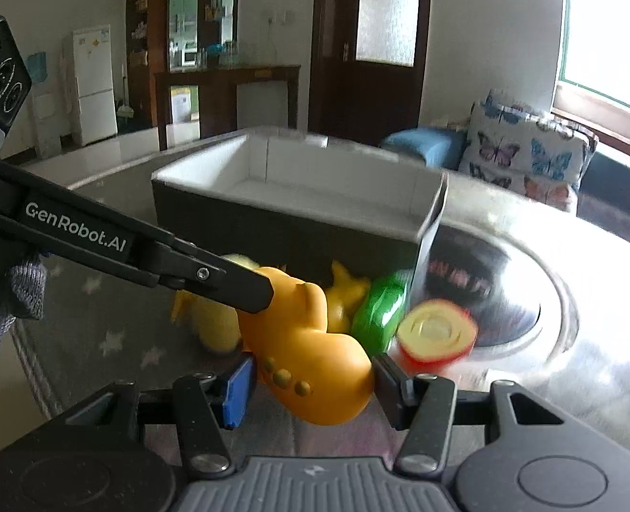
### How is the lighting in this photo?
Daylight, with bright glare on the right

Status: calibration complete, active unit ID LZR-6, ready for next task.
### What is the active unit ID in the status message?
LZR-6

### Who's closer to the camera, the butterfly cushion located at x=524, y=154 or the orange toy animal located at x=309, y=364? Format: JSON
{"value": "orange toy animal"}

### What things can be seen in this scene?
There are several small colourful toys, an open box, a table, a patterned cushion, a fridge, a door and parts of the grippers.

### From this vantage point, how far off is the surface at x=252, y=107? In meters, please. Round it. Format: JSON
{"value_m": 2.73}

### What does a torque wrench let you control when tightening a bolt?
The amount of torque applied

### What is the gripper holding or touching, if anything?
A rounded orange toy is between the gripper's jaws.

